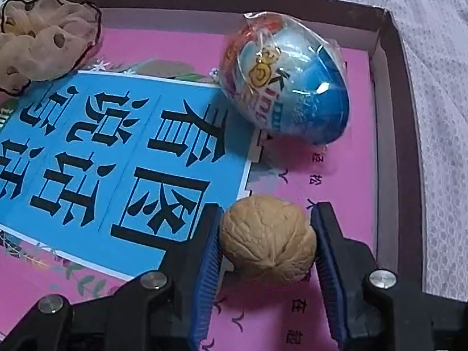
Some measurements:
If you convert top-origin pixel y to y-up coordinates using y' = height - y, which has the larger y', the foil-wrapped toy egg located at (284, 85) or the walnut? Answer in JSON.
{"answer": "the foil-wrapped toy egg"}
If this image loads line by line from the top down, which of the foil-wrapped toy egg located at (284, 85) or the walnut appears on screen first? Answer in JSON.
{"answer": "the foil-wrapped toy egg"}
